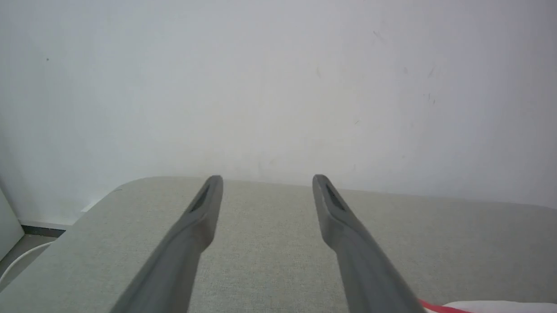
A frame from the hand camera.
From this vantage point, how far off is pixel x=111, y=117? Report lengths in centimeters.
about 55.8 cm
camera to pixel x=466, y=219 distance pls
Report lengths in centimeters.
about 38.6 cm
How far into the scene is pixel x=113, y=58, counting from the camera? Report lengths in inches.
about 19.3 in
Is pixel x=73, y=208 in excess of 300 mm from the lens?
yep
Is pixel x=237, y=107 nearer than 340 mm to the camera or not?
nope
